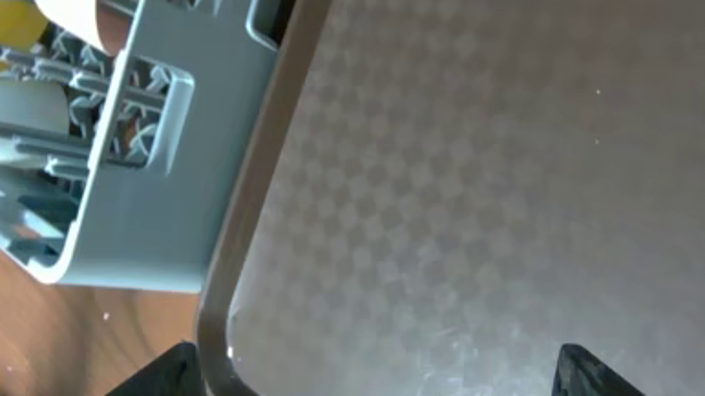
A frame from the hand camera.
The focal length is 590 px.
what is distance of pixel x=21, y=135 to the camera 43.5 cm
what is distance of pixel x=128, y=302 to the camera 44.5 cm
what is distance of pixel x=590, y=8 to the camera 26.0 cm
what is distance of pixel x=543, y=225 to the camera 26.3 cm
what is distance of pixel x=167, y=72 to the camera 33.2 cm
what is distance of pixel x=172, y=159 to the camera 34.2 cm
